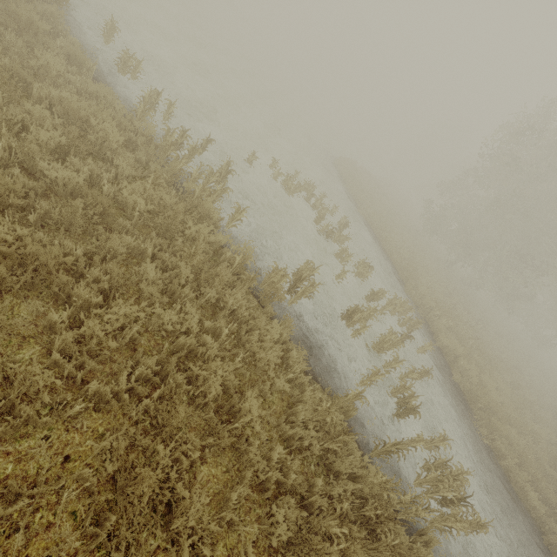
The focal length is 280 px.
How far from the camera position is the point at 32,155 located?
4090 mm

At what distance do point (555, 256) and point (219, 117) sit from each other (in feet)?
87.8

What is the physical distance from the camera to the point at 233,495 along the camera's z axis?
10.8 feet

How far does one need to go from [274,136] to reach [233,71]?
8.44 m

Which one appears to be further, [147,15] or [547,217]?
[547,217]

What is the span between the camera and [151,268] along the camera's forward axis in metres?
4.44

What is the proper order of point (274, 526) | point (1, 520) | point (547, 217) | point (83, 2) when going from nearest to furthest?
point (1, 520), point (274, 526), point (83, 2), point (547, 217)

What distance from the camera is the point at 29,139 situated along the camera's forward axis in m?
4.18

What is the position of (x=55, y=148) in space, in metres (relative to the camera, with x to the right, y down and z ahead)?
(-3.79, -2.21, 4.73)

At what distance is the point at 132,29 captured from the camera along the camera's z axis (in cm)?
1183

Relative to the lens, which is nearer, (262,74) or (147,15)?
(147,15)

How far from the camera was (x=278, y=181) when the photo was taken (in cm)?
1254

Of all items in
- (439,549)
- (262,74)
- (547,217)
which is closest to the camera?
(439,549)

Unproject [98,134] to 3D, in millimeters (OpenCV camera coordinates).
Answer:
(-3264, -2616, 5059)

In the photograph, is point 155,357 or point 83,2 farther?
point 83,2

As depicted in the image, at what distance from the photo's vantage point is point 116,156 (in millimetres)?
5305

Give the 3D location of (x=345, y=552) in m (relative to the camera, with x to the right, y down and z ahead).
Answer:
(0.79, 3.22, 3.28)

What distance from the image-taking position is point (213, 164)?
9008 mm

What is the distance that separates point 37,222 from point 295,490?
201 inches

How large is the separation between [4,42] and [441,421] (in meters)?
13.9

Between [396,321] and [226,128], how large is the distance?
11.0 meters

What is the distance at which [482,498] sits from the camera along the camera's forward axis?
7406mm

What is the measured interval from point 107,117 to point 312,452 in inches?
284
